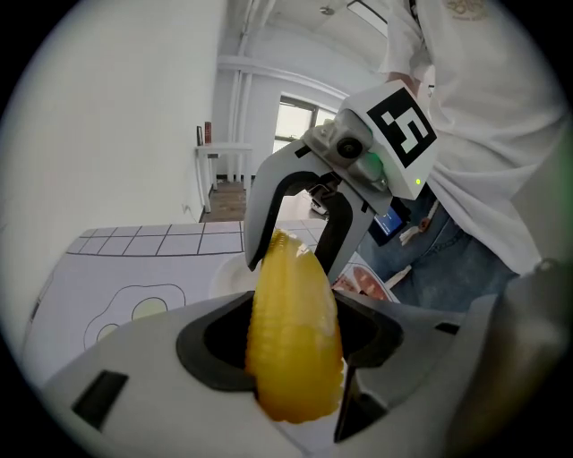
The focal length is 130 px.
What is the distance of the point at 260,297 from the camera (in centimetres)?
8.5

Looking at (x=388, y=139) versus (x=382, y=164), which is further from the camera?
(x=382, y=164)

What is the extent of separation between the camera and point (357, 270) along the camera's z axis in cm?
20.1

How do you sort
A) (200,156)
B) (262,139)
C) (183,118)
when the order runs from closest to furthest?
1. (183,118)
2. (200,156)
3. (262,139)

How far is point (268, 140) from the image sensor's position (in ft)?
7.096

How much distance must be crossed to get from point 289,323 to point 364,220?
0.101m

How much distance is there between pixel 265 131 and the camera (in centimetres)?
203.6

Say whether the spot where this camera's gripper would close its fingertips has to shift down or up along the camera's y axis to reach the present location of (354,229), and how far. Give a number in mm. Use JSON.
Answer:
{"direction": "up", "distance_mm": 52}

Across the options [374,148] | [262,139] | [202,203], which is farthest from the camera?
[262,139]

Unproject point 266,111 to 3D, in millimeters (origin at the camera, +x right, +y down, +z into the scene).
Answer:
(-367, -1954, 1835)

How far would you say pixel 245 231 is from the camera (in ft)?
0.323

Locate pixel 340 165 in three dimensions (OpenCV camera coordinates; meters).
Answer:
(0.043, -0.050, 0.100)

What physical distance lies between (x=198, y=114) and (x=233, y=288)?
1565 mm

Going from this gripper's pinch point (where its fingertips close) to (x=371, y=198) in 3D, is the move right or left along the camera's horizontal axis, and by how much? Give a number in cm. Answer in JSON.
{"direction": "right", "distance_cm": 6.6}

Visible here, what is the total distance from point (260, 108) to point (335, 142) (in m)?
2.589

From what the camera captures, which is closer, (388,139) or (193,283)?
(388,139)

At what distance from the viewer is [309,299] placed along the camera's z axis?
7.9 centimetres

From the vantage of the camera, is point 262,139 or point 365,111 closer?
point 365,111

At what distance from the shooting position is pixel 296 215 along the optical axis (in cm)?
170.0

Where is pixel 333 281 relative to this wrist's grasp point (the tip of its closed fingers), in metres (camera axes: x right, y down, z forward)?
(0.033, -0.005, 0.004)

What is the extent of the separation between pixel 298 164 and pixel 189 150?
120.6 centimetres

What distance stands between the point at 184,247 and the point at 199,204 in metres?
1.236

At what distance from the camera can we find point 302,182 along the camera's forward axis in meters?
0.108

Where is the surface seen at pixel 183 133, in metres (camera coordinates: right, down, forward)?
(-0.724, -0.654, 0.684)

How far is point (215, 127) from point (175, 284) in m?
2.379

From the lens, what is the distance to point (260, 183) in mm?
96

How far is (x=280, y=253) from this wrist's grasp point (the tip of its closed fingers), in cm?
3.4
